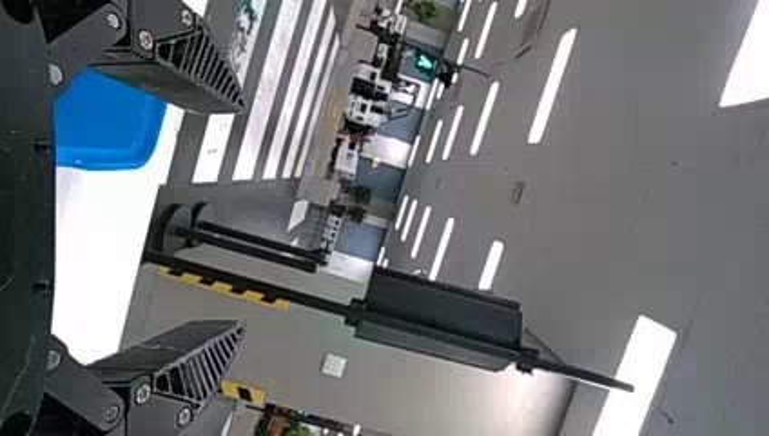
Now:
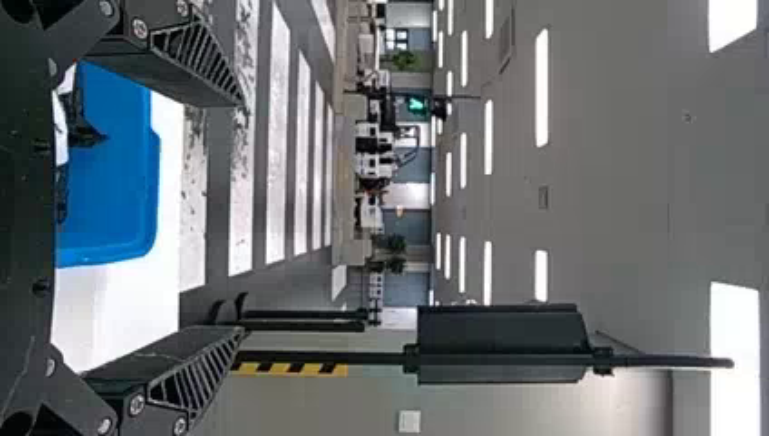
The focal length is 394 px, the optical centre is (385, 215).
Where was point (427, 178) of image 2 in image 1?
[411, 139]
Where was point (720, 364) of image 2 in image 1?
[623, 387]
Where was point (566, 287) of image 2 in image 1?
[513, 284]
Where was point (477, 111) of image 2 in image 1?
[482, 89]
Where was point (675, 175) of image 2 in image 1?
[645, 211]
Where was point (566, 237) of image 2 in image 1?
[526, 236]
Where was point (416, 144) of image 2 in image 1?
[411, 102]
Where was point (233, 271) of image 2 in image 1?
[197, 178]
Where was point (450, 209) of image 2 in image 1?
[425, 176]
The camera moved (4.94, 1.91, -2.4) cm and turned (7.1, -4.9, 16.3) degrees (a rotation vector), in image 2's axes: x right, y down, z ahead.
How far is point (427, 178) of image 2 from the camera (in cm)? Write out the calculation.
In image 1: (411, 139)
Lens distortion: small
With the camera's turn undone = (411, 139) rotated by (-7.1, 4.9, -16.3) degrees = (429, 179)
Disparity in x = 429 - 427 = 2 px, too small to triangulate
Estimated depth ~ 898.4 cm
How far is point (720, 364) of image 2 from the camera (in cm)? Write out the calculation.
In image 1: (623, 387)
Lens distortion: small
With the camera's turn undone = (623, 387) rotated by (-7.1, 4.9, -16.3) degrees = (739, 371)
Disparity in x = 739 - 720 = 19 px
Pixels from centre = 739 - 385 = 354 px
Depth = (focal length * move right - pixels from centre * move ahead) / disparity = (394 * 4.94 - 354 * (-2.4)) / 19 = (1946.36 - (-849.6)) / 19 = 2795.96 / 19 = 147.2 cm
